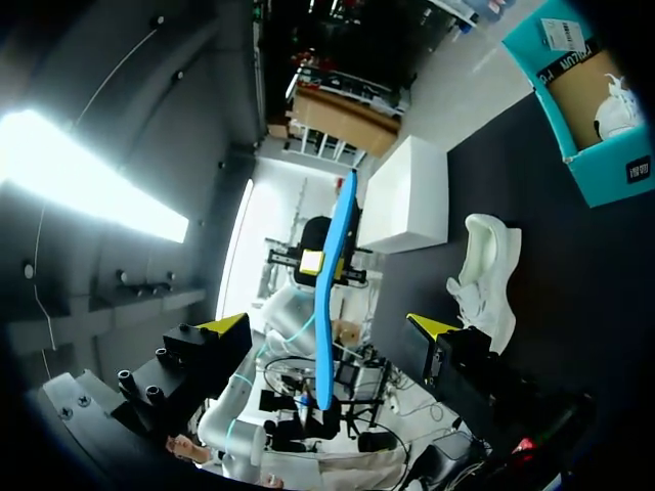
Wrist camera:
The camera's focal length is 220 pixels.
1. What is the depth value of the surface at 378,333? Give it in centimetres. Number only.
79.6
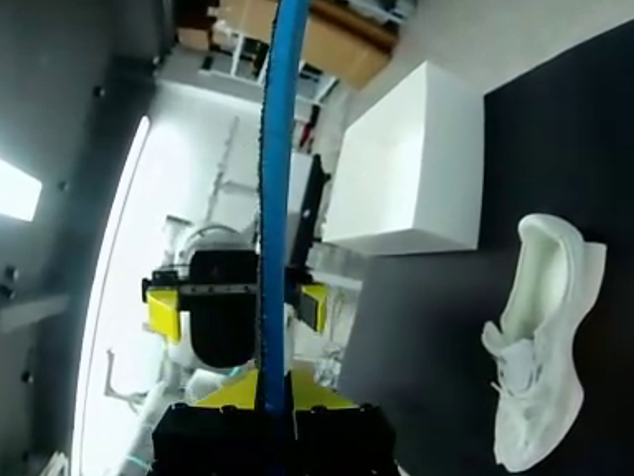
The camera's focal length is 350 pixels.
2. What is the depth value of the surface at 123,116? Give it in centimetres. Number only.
433.5
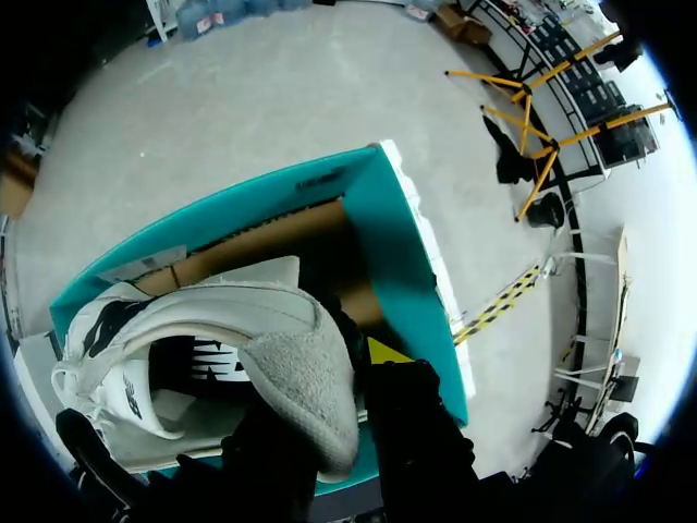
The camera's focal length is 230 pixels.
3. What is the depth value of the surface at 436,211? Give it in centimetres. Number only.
121.3
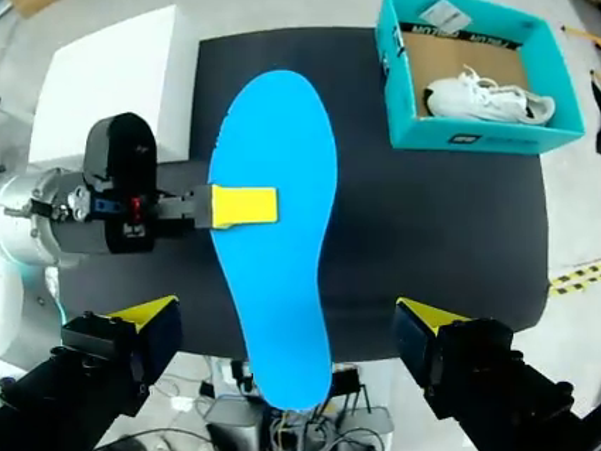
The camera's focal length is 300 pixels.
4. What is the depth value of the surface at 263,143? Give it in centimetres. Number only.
19.8
